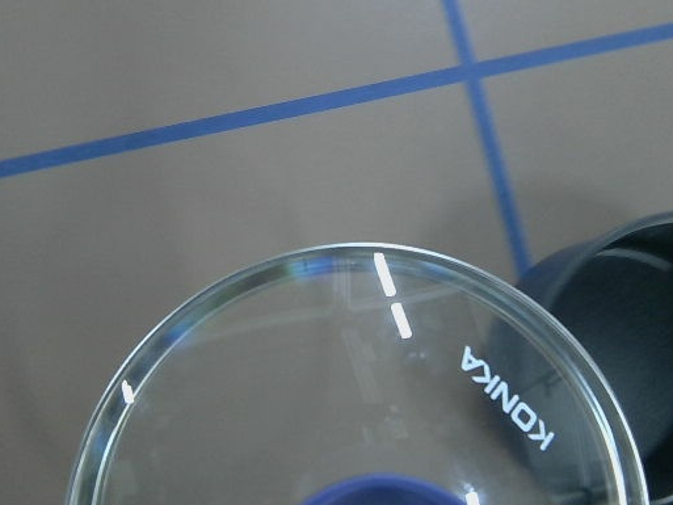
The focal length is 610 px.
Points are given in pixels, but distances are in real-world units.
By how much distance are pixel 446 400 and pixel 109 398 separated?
121 millimetres

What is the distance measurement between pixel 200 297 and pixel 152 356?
0.084ft

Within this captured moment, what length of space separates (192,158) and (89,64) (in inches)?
3.28

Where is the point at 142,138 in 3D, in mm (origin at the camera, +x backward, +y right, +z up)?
(-360, -115, 68)

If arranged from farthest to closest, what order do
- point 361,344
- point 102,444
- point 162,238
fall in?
point 162,238 > point 361,344 > point 102,444

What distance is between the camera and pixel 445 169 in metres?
0.366

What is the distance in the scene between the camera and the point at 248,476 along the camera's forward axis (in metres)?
0.220

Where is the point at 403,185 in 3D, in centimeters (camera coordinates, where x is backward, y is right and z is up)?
(-36.5, 4.0, 4.0)

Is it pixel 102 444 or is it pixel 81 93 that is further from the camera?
pixel 81 93

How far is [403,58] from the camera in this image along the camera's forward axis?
1.213 ft

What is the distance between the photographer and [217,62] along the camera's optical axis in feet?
1.196

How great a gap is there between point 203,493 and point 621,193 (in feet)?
0.966

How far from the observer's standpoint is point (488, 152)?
0.368 metres

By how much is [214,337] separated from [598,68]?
0.963ft

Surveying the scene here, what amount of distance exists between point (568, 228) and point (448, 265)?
0.181 meters

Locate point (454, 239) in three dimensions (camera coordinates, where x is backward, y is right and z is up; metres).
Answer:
(-0.364, 0.070, 0.008)

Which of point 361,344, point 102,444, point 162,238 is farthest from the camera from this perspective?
point 162,238

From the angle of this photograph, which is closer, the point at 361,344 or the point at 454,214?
the point at 361,344

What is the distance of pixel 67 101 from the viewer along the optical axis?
35.9 cm

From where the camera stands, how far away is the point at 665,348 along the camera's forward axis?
35.8cm

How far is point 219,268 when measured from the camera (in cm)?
35.7

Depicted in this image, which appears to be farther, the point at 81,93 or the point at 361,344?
the point at 81,93

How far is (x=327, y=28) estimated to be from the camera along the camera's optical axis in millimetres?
369
